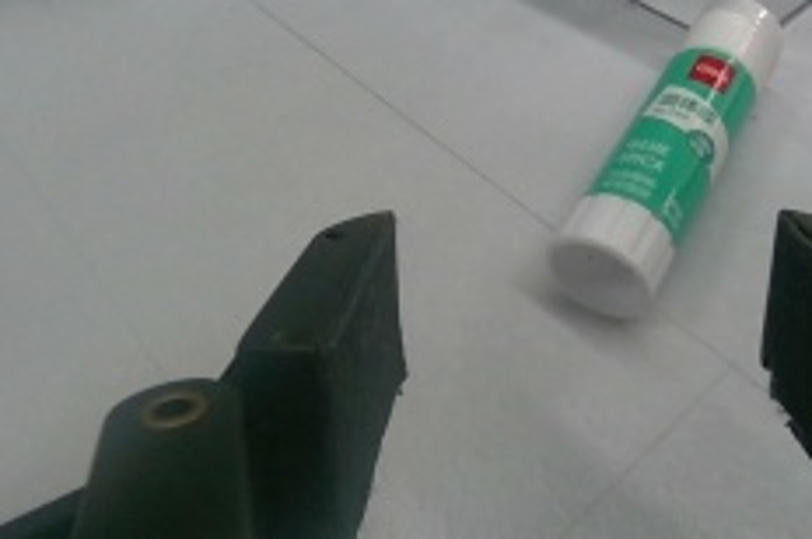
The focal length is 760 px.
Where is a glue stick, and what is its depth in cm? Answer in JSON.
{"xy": [617, 239], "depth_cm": 15.7}
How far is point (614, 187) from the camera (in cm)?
16.7
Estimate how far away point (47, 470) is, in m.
0.16
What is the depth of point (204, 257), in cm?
19.5
